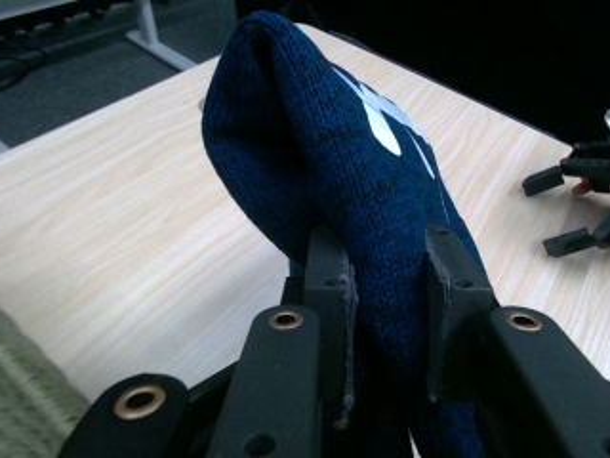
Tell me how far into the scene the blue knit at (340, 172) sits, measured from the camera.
9.1 centimeters.
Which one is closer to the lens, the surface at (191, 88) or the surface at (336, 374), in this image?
The surface at (336, 374).
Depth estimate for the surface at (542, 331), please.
6.5 centimeters.
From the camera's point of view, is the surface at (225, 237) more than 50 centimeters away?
No.
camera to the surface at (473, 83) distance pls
142.2 centimeters.
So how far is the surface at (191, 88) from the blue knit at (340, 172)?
48.3 centimeters.
